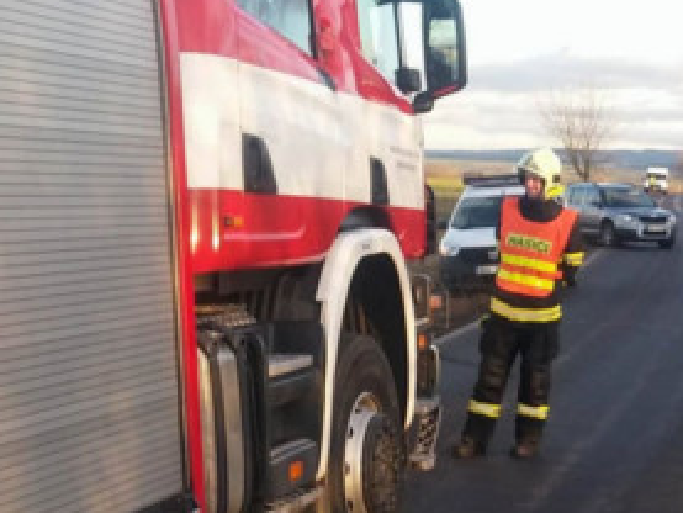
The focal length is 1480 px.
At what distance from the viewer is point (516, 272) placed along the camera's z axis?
9.28 meters

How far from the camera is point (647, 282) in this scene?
25691 millimetres

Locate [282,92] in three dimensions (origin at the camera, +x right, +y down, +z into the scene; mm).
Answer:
(-209, -598, 5508)

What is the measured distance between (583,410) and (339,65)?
5.50 meters

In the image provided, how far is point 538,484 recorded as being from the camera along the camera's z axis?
27.2 feet

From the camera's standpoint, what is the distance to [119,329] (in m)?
4.17

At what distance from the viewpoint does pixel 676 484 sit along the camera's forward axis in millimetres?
8221

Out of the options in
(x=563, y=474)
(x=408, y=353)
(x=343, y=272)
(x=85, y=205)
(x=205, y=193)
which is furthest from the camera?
(x=563, y=474)

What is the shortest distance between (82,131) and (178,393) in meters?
0.86

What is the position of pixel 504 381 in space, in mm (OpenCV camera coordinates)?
(1016, 781, 9204)

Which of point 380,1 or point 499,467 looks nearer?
point 380,1

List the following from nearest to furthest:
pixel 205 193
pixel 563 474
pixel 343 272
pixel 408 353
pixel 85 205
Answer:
pixel 85 205 < pixel 205 193 < pixel 343 272 < pixel 408 353 < pixel 563 474

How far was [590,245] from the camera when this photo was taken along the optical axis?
128 ft

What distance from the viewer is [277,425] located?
529cm

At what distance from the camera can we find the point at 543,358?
30.1 feet

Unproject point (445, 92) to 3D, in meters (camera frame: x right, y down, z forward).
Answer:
(0.53, -0.83, 7.52)

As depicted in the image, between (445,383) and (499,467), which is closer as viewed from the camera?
(499,467)

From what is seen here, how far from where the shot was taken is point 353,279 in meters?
6.42

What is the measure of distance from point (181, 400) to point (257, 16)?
164 centimetres

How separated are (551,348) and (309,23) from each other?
3.82 meters

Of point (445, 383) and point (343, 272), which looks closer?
point (343, 272)

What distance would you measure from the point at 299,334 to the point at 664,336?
11.6m

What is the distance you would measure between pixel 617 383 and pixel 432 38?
5893mm
